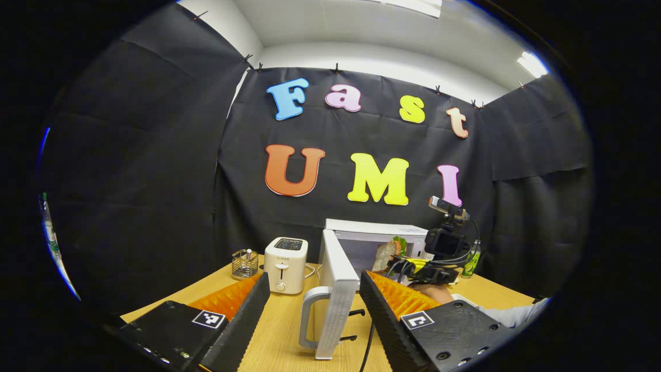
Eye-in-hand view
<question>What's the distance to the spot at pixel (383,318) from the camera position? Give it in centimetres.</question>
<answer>7.8 centimetres</answer>
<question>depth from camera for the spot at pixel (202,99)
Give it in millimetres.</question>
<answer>637 millimetres</answer>
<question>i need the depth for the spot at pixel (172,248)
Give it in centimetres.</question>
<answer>53.8 centimetres</answer>
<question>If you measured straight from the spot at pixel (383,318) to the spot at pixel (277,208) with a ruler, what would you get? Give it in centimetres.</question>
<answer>83.7 centimetres</answer>
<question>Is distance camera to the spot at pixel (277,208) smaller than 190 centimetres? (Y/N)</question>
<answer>Y</answer>
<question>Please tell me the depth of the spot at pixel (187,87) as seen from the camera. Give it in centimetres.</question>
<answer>52.8 centimetres</answer>
